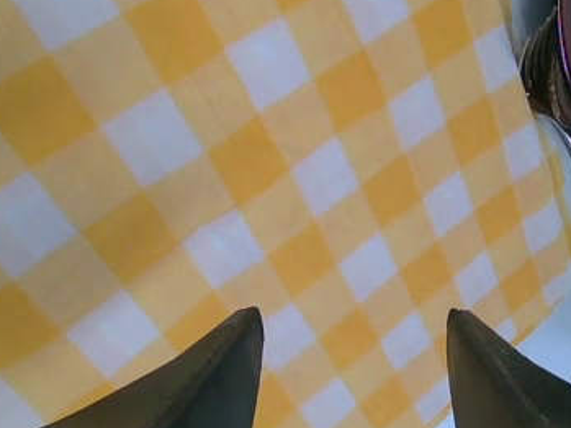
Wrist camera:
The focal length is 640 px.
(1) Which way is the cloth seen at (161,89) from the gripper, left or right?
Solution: left
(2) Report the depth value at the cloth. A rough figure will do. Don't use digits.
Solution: twenty-one centimetres
